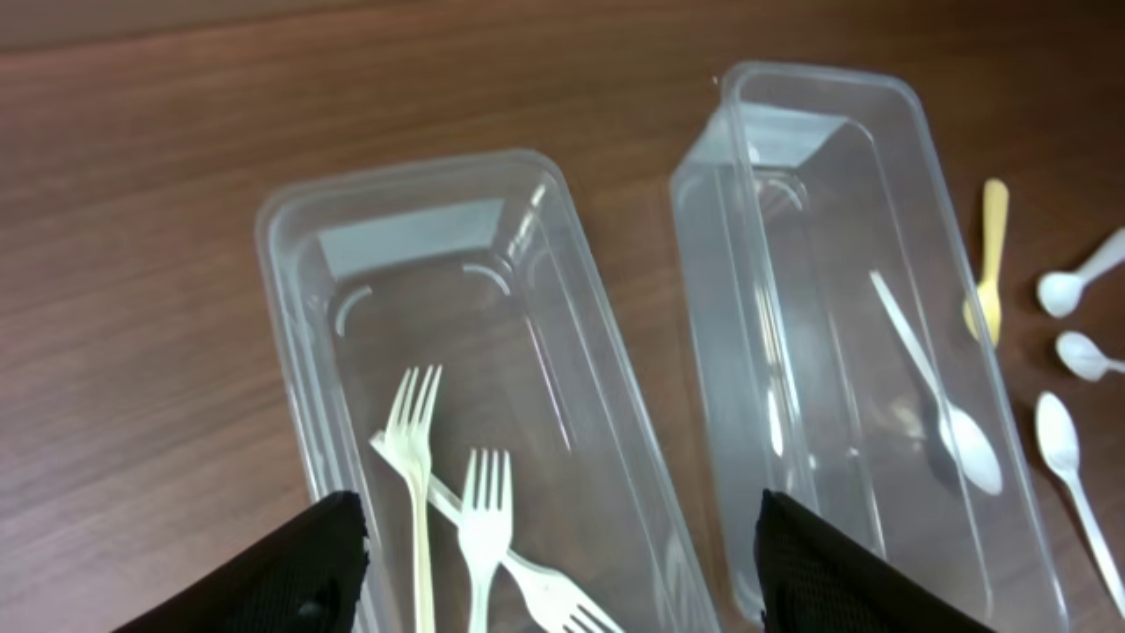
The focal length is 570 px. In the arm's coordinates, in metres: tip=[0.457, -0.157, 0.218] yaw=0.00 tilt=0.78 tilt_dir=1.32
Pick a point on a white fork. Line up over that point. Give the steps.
White fork: at (486, 510)
Going straight down, the gripper lands at: (461, 500)
Offset right in the picture ≈ 0.014 m
Offset up in the picture ≈ -0.005 m
Picture right, in the arm's axes = (cos(yaw), sin(yaw)) = (cos(0.00), sin(0.00)) = (1.000, 0.000)
Picture up, in the arm's axes = (-sin(yaw), cos(yaw)) = (0.000, 1.000)
Move = offset right * picture right + offset up * picture up = 0.014 * (1.000, 0.000) + (-0.005) * (0.000, 1.000) = (0.014, -0.005) m
Goal = tip + move = (0.457, -0.157) + (0.014, -0.005) = (0.471, -0.162) m
Length of the move = sqrt(0.014^2 + (-0.005)^2) = 0.015 m
Lined up before the move (within 0.02 m)? 0.015 < 0.02, so yes
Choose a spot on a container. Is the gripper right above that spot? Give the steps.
Container: at (811, 199)
Going straight down, the gripper lands at: (461, 500)
Offset right in the picture ≈ 0.240 m
Offset up in the picture ≈ 0.211 m
Picture right, in the arm's axes = (cos(yaw), sin(yaw)) = (cos(0.00), sin(0.00)) = (1.000, 0.000)
Picture up, in the arm's axes = (-sin(yaw), cos(yaw)) = (0.000, 1.000)
Move = offset right * picture right + offset up * picture up = 0.240 * (1.000, 0.000) + 0.211 * (0.000, 1.000) = (0.240, 0.211) m
Goal = tip + move = (0.457, -0.157) + (0.240, 0.211) = (0.697, 0.054) m
Length of the move = sqrt(0.240^2 + 0.211^2) = 0.320 m
Lined up (within 0.02 m)? 0.320 >= 0.02, so no
